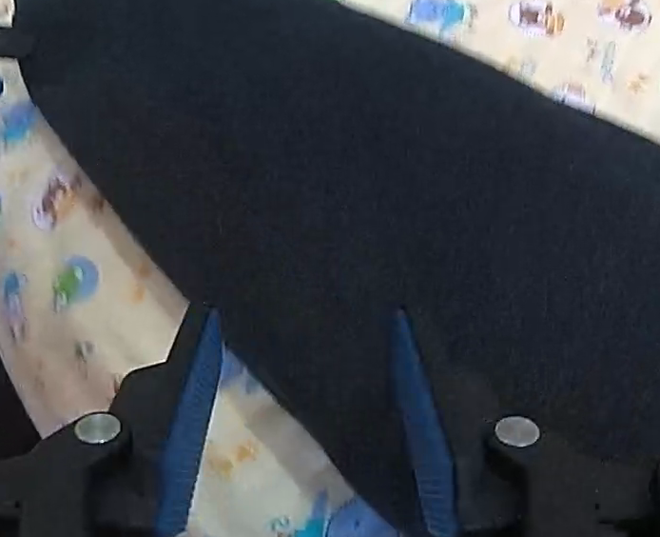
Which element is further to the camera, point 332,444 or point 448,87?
point 448,87

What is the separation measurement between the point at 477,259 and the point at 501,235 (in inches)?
0.42

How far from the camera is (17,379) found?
0.764 ft

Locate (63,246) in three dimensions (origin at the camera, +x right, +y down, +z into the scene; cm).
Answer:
(-11.5, -0.7, 23.6)

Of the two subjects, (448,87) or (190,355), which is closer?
(190,355)

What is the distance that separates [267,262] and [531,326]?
3.43 inches

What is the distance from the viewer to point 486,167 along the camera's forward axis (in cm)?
18.6

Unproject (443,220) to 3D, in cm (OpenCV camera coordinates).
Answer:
(3.6, -1.5, 18.3)

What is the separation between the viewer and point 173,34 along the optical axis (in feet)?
0.815

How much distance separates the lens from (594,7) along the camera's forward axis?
0.268 meters

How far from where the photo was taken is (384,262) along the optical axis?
0.598ft

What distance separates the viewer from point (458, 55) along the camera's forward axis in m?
0.208

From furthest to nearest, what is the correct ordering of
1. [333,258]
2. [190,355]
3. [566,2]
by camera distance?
[566,2] → [333,258] → [190,355]

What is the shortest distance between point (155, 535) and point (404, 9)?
0.288 meters

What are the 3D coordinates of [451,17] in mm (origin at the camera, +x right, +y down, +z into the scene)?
(65, -128, 281)

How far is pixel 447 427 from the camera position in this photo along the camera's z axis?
0.086 metres

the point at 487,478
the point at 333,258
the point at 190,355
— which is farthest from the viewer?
the point at 333,258

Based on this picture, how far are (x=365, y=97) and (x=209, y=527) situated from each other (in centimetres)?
15.5

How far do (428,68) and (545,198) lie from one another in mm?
69

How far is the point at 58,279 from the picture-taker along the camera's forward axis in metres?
0.228

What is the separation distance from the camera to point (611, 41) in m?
0.253

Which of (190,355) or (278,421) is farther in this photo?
(278,421)

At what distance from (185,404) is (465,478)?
45mm
